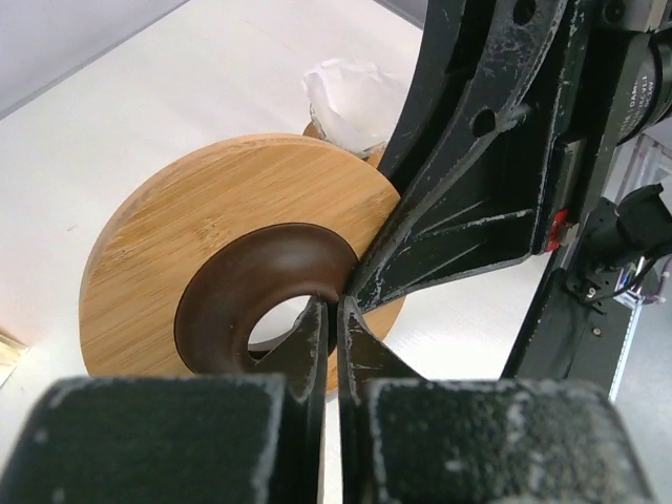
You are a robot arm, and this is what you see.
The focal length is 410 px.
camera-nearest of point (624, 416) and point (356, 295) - Point (356, 295)
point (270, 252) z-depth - 13.4 cm
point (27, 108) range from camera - 53.0 cm
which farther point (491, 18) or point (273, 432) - Point (491, 18)
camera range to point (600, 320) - 56.3 cm
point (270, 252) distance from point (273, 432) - 10.1 cm
